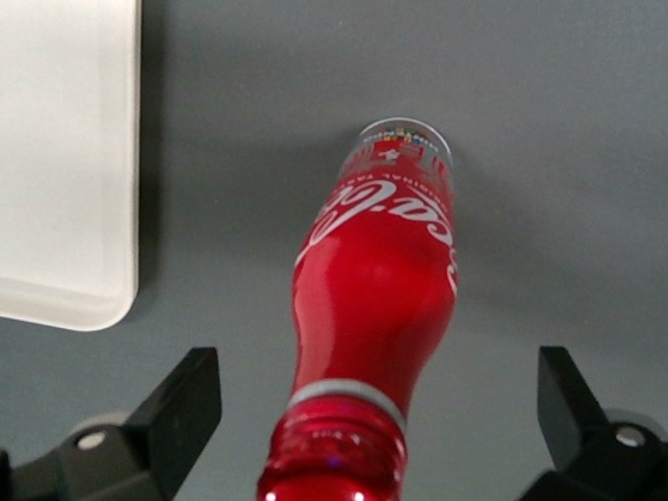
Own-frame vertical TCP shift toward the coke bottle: up
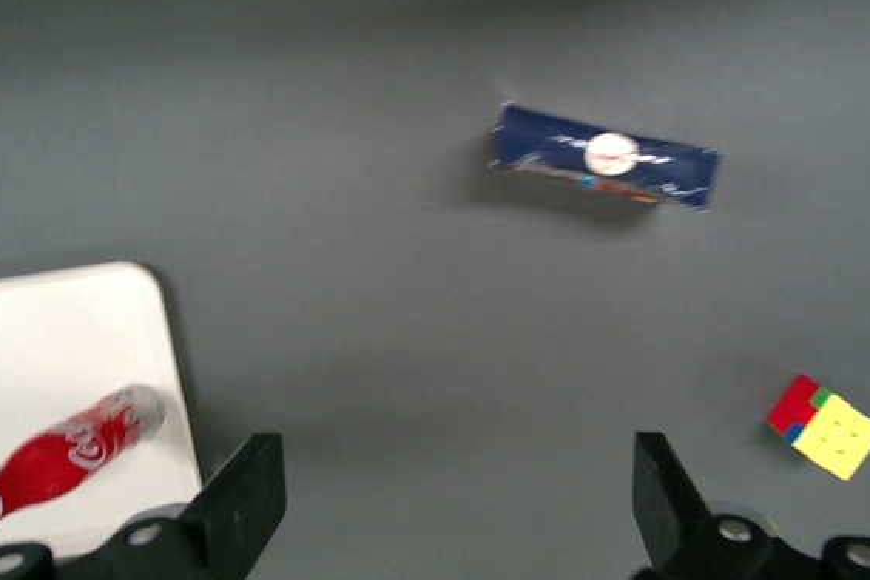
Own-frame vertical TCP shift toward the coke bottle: down
